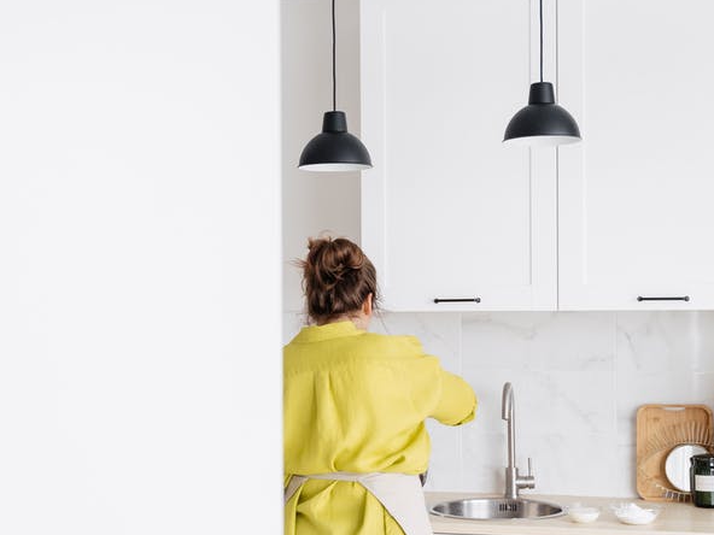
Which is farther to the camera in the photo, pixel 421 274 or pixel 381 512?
pixel 421 274

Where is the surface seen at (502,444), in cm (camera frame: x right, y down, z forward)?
(44, 53, 307)

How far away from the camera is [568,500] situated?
2.94 meters

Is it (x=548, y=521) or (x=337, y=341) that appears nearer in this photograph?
(x=337, y=341)

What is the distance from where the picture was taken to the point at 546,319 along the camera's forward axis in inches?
120

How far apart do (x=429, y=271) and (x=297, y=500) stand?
0.87 m

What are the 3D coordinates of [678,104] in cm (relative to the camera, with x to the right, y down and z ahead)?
(84, -43, 265)

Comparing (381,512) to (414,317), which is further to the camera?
(414,317)

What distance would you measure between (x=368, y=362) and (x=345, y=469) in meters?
0.24

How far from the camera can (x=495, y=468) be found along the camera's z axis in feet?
10.1

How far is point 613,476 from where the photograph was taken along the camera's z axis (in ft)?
9.75

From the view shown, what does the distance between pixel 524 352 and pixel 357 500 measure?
107 centimetres

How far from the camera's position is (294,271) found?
10.8 feet

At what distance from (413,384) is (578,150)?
920mm

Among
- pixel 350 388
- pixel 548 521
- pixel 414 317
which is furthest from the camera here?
pixel 414 317

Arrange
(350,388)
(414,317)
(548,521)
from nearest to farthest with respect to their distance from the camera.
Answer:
1. (350,388)
2. (548,521)
3. (414,317)

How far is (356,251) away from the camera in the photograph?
2.17 meters

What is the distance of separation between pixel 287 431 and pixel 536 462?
1155mm

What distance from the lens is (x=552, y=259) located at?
2743 millimetres

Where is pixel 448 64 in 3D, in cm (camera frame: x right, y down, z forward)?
(25, -56, 283)

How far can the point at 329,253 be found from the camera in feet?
7.12

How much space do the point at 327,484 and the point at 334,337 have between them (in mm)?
319

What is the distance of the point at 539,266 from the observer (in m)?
2.75
